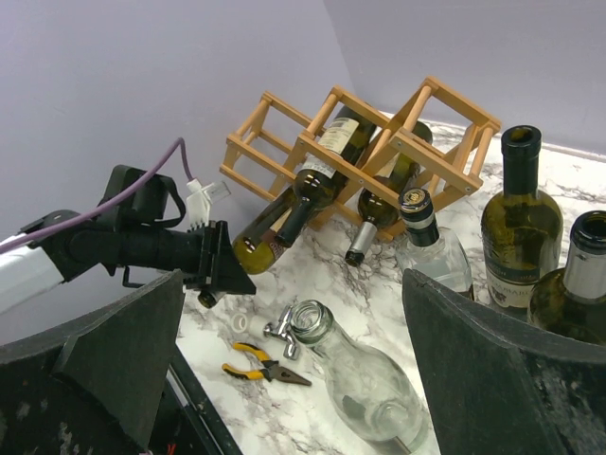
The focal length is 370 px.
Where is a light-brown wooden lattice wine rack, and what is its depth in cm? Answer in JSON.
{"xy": [396, 139], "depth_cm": 45.6}
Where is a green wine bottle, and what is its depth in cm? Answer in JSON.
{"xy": [318, 185], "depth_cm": 56.8}
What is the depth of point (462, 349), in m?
0.090
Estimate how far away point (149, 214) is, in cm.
46.8
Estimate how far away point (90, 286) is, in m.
0.723
